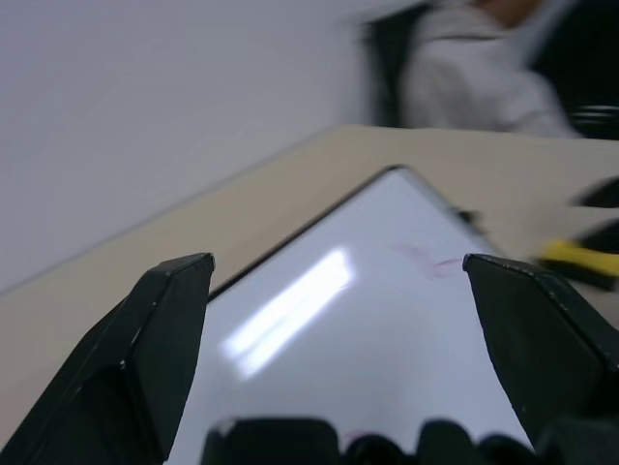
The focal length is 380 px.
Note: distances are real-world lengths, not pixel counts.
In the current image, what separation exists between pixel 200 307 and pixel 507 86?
949 millimetres

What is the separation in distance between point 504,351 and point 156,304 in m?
0.073

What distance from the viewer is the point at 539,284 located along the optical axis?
7.3 cm

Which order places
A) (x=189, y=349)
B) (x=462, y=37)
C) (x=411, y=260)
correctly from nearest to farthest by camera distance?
(x=189, y=349) < (x=411, y=260) < (x=462, y=37)

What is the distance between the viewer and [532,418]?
0.241 feet

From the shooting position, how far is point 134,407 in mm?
62

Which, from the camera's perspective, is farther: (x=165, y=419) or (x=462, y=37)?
(x=462, y=37)

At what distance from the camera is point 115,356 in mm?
59

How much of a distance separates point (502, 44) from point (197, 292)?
0.975m

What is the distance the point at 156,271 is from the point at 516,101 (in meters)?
0.962

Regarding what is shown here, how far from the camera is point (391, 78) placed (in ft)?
2.839

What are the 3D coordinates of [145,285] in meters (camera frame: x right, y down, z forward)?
(-0.031, 0.010, 0.073)

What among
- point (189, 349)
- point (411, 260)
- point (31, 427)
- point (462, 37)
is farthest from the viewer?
point (462, 37)

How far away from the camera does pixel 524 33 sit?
83.8cm

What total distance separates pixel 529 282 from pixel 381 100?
2.884ft

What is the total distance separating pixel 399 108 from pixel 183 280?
0.899 m

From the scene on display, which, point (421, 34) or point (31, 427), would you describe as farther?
point (421, 34)

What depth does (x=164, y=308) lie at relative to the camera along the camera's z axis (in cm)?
7.0

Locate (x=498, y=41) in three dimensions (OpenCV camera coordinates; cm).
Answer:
(41.8, -42.8, 83.6)

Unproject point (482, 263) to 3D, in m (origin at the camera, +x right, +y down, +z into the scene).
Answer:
(0.044, 0.007, 0.096)

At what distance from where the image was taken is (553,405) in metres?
0.068

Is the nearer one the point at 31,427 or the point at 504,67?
the point at 31,427

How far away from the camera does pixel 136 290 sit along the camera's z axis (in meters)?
0.072
